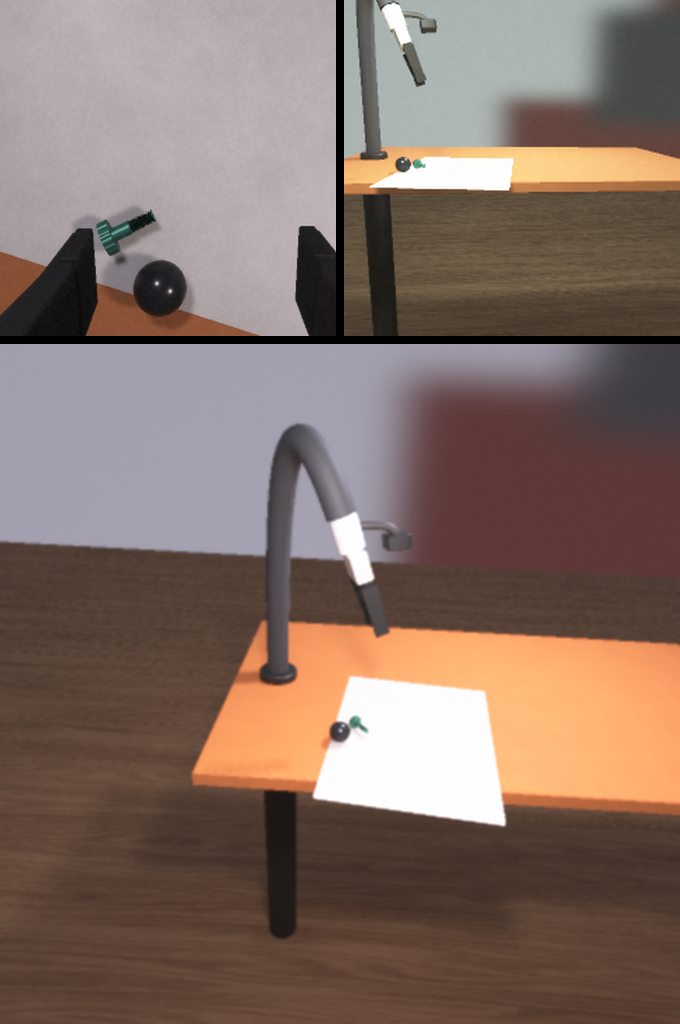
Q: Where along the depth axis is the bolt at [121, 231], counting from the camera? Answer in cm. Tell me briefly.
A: Maybe 35.4 cm.
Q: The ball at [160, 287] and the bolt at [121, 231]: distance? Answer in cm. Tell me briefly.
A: That's roughly 5.5 cm.
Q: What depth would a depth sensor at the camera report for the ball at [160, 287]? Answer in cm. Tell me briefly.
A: Close to 33.1 cm.
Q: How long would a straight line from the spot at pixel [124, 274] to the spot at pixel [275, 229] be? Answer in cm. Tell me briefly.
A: Best guess: 13.6 cm.
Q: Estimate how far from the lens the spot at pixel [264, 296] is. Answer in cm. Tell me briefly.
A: The spot at pixel [264, 296] sits about 37.5 cm away.
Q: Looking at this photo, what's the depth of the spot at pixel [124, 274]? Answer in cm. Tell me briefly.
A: That's 37.3 cm.
